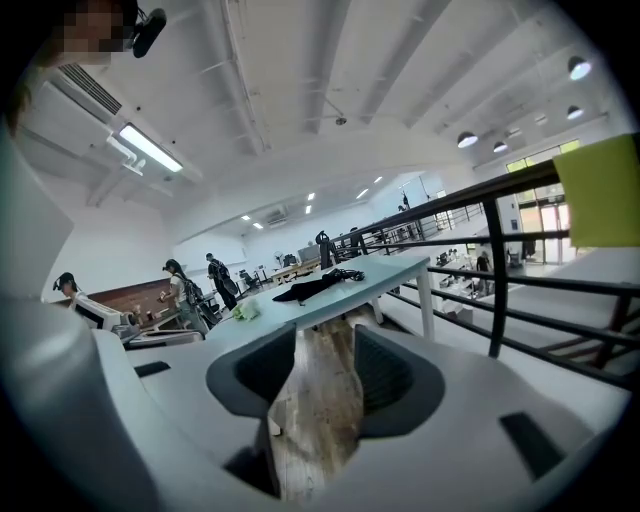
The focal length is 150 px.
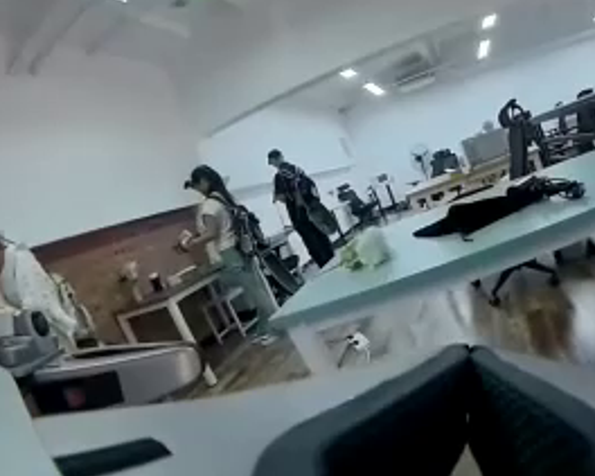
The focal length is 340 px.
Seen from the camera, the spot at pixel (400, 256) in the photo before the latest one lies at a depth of 0.90 m.
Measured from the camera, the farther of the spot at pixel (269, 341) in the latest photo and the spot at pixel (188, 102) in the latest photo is the spot at pixel (188, 102) in the latest photo.
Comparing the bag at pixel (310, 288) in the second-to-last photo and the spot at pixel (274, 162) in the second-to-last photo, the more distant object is the spot at pixel (274, 162) in the second-to-last photo.
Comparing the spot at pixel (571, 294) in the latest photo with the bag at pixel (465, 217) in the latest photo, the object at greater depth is the spot at pixel (571, 294) in the latest photo.
